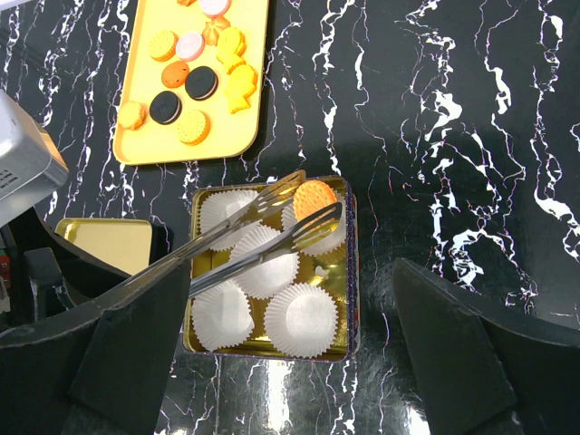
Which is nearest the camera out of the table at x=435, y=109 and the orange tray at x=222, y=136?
the table
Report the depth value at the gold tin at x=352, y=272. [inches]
12.7 inches
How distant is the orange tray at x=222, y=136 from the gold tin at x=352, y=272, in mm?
246 millimetres
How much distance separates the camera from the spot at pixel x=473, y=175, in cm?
34.7 centimetres
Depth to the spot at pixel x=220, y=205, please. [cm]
39.1 centimetres
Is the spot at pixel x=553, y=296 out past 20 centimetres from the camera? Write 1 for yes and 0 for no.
1
